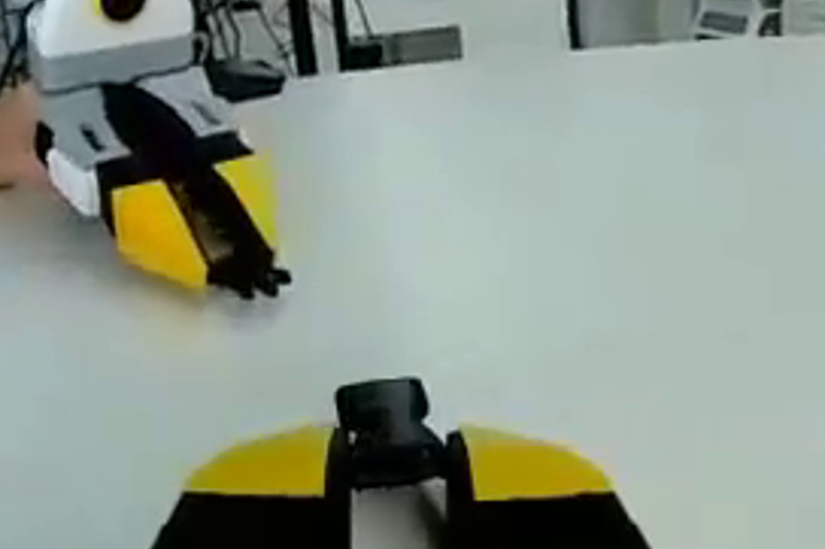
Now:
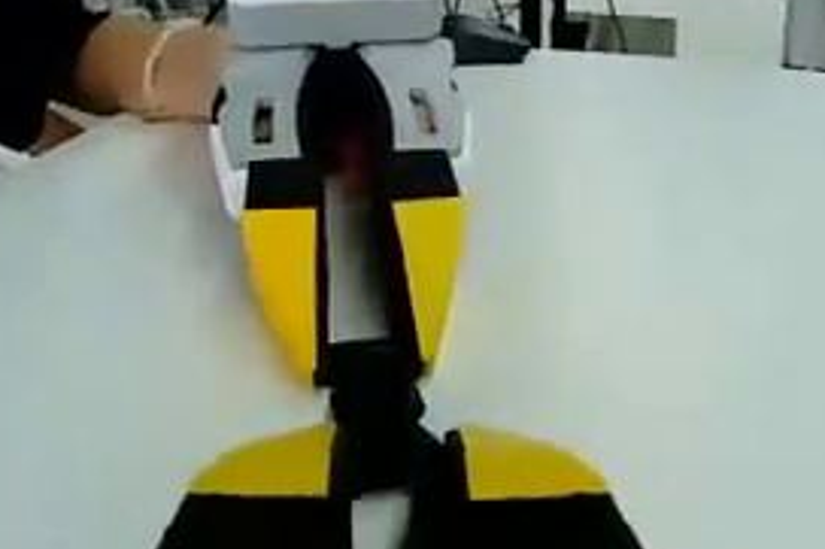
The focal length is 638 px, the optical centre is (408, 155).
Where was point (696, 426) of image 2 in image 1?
[385, 341]
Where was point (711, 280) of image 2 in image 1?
[416, 236]
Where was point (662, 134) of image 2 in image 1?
[398, 130]
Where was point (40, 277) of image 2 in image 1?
out of view
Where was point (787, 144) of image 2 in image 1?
[517, 117]
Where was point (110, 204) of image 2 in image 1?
out of view
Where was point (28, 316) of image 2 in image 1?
out of view
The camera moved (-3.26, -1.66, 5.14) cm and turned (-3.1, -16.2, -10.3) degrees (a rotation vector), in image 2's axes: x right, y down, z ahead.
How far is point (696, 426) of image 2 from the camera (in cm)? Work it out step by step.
Match in image 1: (385, 341)
Lens distortion: too large to triangulate
Estimated depth ~ 13.1 cm
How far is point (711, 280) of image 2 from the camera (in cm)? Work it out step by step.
Match in image 1: (416, 236)
Lens distortion: too large to triangulate
Estimated depth ~ 19.4 cm
